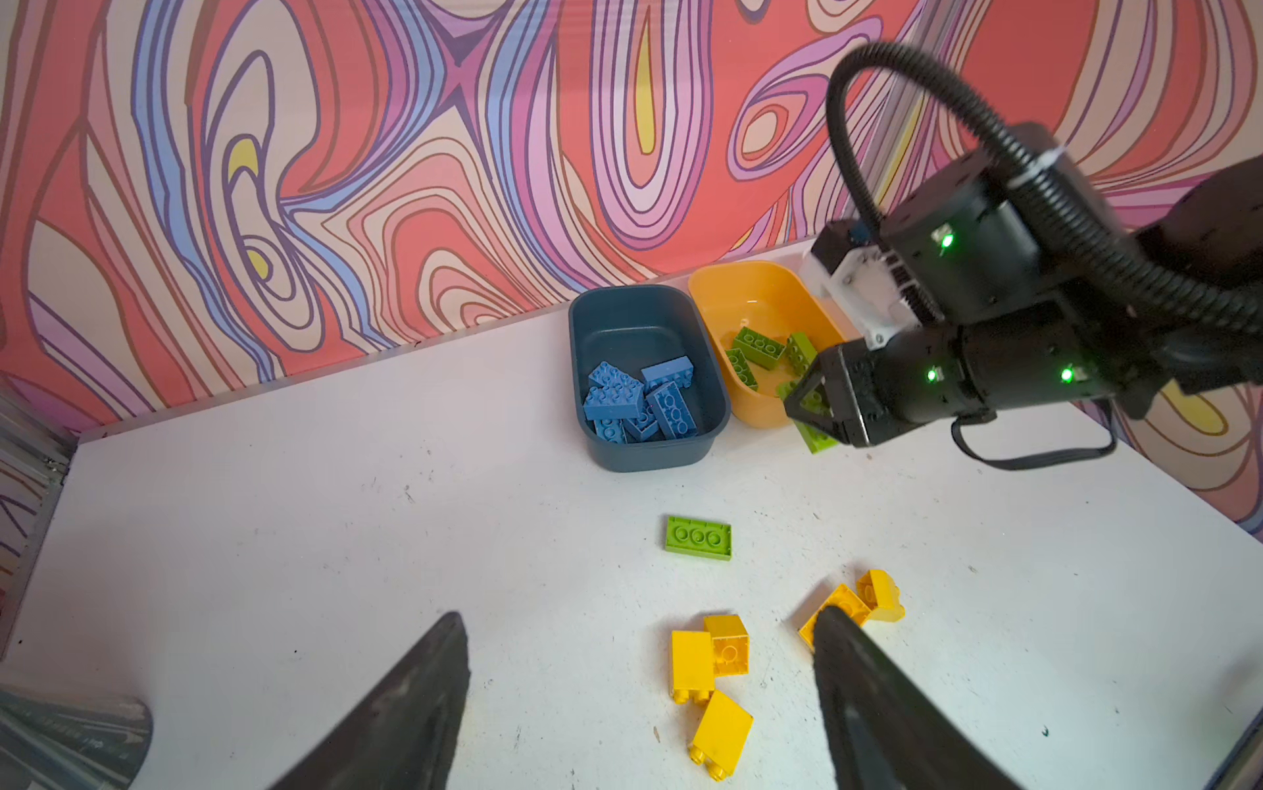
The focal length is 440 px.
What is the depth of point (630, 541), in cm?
43.9
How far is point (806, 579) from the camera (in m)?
0.423
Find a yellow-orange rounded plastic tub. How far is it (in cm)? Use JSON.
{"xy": [756, 294], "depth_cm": 67.3}
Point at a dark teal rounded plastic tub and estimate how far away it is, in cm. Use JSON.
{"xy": [633, 324], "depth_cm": 62.6}
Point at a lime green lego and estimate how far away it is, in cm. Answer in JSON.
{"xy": [760, 349], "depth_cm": 58.9}
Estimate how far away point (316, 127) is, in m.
0.441
